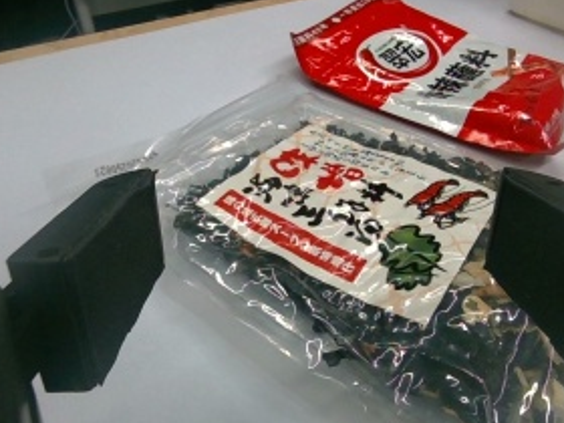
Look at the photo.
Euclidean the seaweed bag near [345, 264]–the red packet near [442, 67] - 243 mm
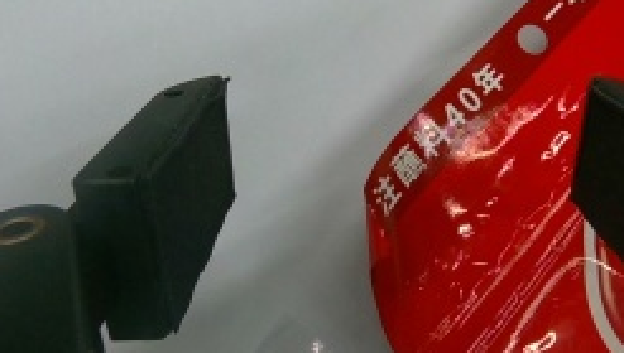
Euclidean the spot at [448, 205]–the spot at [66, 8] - 113 mm
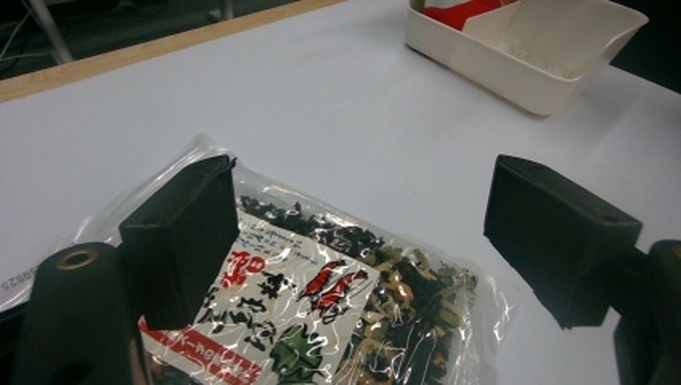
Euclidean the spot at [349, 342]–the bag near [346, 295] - 27 mm
